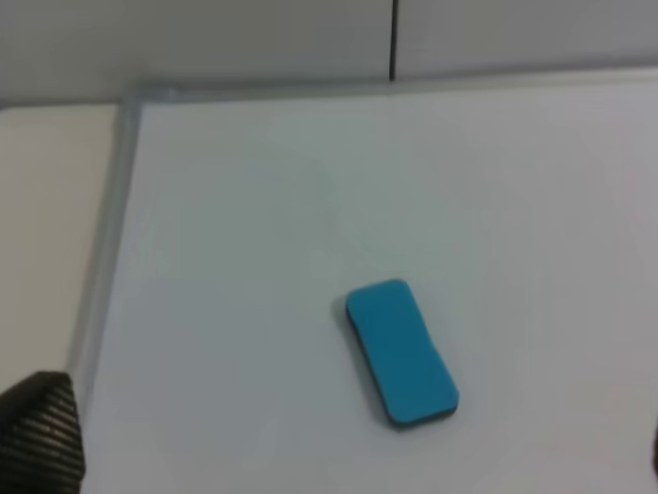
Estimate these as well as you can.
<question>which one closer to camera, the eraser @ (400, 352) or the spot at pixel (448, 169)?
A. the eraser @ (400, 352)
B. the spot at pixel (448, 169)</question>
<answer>A. the eraser @ (400, 352)</answer>
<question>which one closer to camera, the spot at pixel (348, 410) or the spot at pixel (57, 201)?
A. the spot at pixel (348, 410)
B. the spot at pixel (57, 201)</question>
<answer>A. the spot at pixel (348, 410)</answer>
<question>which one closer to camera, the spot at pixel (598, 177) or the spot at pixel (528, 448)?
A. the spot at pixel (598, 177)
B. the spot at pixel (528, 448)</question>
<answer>B. the spot at pixel (528, 448)</answer>
